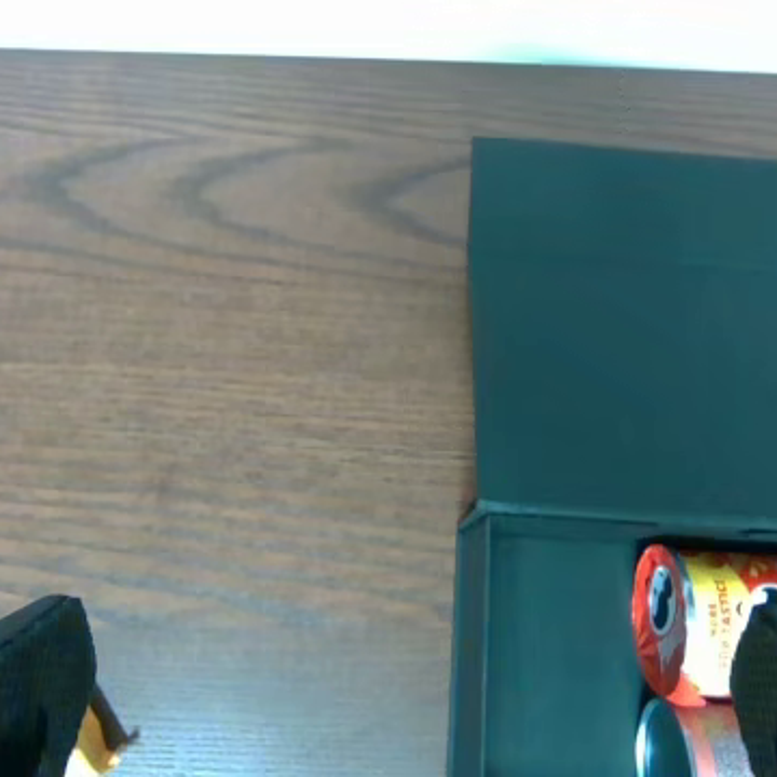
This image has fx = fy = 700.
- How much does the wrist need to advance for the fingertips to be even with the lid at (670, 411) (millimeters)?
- That'd be 232 mm.
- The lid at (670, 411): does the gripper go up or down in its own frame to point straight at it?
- It's down.
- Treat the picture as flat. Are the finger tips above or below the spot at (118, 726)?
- The finger tips appear above the spot at (118, 726) in the picture.
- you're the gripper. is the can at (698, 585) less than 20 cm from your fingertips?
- no
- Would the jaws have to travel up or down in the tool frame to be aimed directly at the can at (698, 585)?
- Move the gripper down.
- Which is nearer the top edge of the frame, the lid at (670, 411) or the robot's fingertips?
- The lid at (670, 411) is nearer the top of the frame than the robot's fingertips.
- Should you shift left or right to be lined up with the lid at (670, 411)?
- For the lid at (670, 411), it's right.
